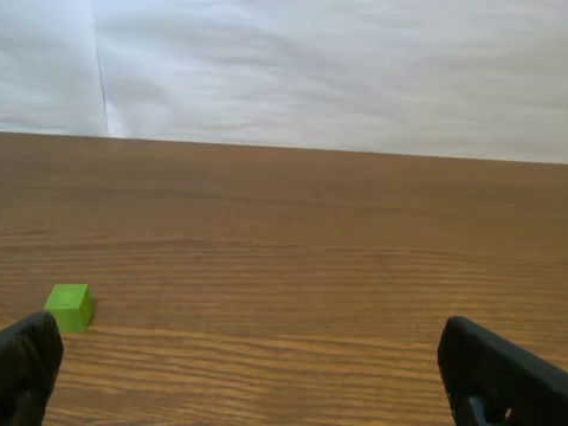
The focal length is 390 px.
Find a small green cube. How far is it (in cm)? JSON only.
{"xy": [69, 302], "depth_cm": 29.3}
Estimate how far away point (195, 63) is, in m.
0.571
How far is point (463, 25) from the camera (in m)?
0.535
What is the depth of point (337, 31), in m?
0.544
